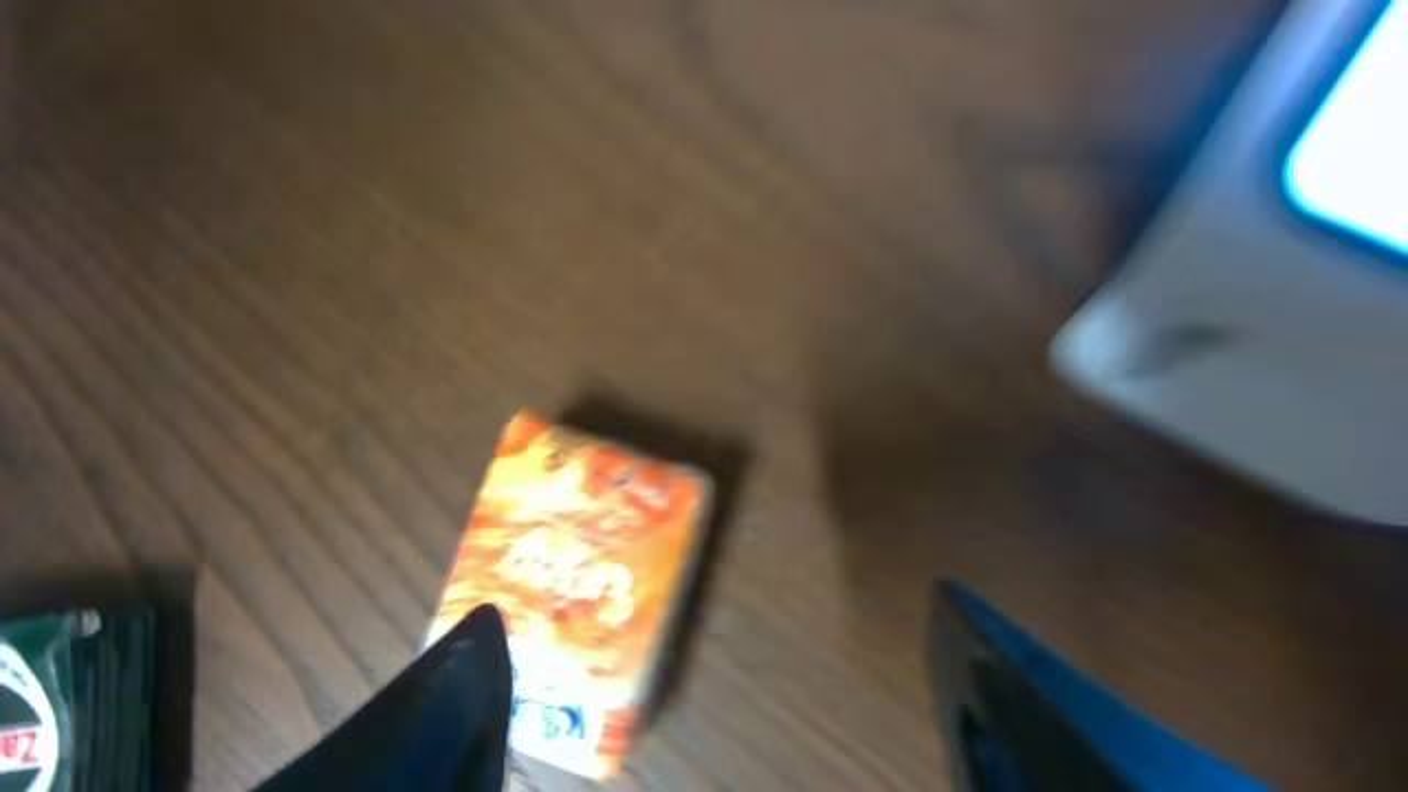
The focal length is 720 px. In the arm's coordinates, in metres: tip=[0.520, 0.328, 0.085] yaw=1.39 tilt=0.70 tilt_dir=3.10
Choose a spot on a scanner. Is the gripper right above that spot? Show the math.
Scanner: at (1277, 331)
Going straight down, the gripper lands at: (741, 622)
Error right in the picture ~ 0.108 m
Error up in the picture ~ 0.057 m
Picture right, in the arm's axes = (cos(yaw), sin(yaw)) = (cos(1.39), sin(1.39)) = (0.180, 0.984)
Picture up, in the arm's axes = (-sin(yaw), cos(yaw)) = (-0.984, 0.180)
Move = error right * picture right + error up * picture up = 0.108 * (0.180, 0.984) + 0.057 * (-0.984, 0.180) = (-0.037, 0.117) m
Goal = tip + move = (0.520, 0.328) + (-0.037, 0.117) = (0.483, 0.445) m
Distance to move = sqrt((-0.037)**2 + 0.117**2) = 0.123 m
Lined up (within 0.02 m)? 0.123 >= 0.02, so no
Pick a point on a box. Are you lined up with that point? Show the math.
Box: at (577, 581)
Going straight down, the gripper lands at: (741, 622)
Error right in the picture ~ -0.035 m
Error up in the picture ~ 0.010 m
Picture right, in the arm's axes = (cos(yaw), sin(yaw)) = (cos(1.39), sin(1.39)) = (0.180, 0.984)
Picture up, in the arm's axes = (-sin(yaw), cos(yaw)) = (-0.984, 0.180)
Move = error right * picture right + error up * picture up = -0.035 * (0.180, 0.984) + 0.010 * (-0.984, 0.180) = (-0.016, -0.033) m
Goal = tip + move = (0.520, 0.328) + (-0.016, -0.033) = (0.504, 0.295) m
Distance to move = sqrt((-0.016)**2 + (-0.033)**2) = 0.037 m
Lined up (within 0.02 m)? 0.037 >= 0.02, so no
